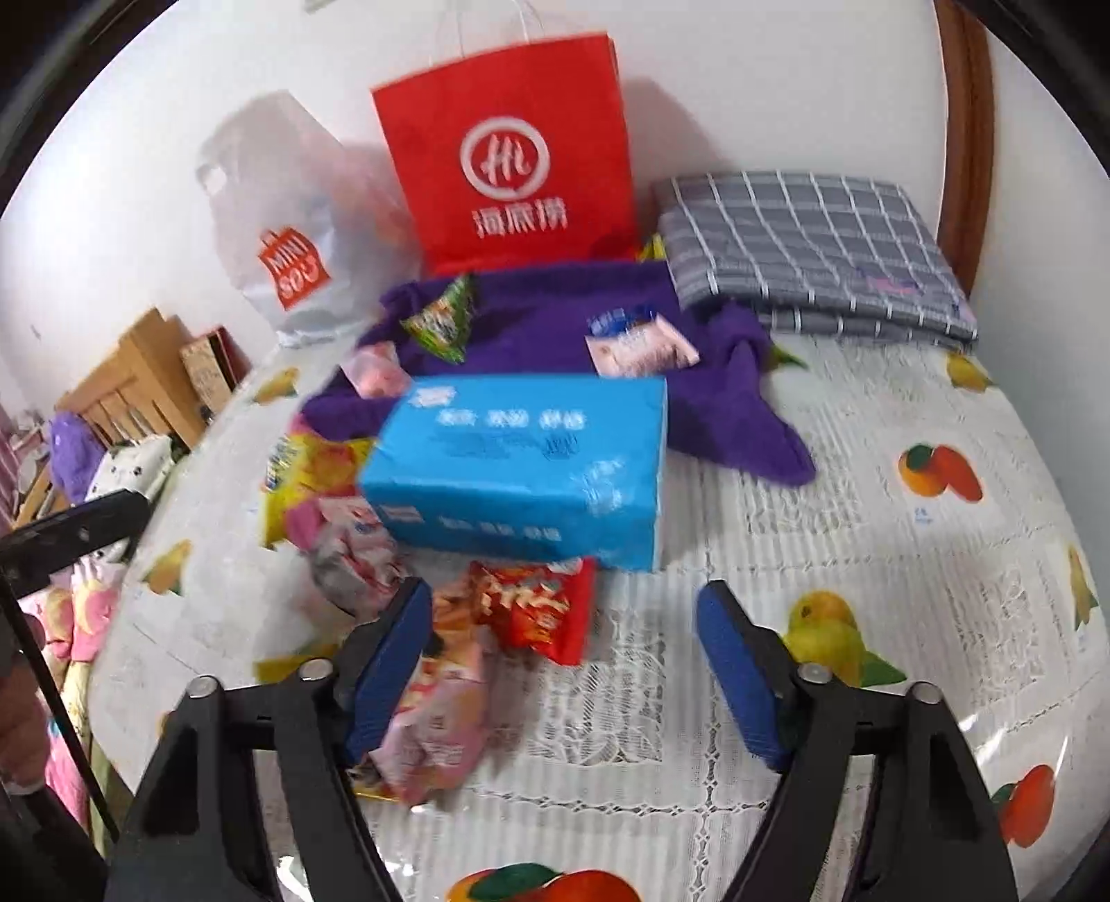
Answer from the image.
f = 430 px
(1) Along the camera's axes, how far is it from the grey checked cloth located at (x=826, y=254) to the red snack packet located at (x=533, y=606) in each of left/right, up/down and forward/back? [centimetres] A rough figure will do.
Solution: left: 27, down: 27 and back: 14
(2) Keeping the grey checked cloth located at (x=826, y=254) where it is, which way must the blue tissue pack be moved to reach it, right or left?
Solution: right
(3) Relative to the blue tissue pack, is the grey checked cloth located at (x=826, y=254) closer to or farther from the camera?
Solution: farther
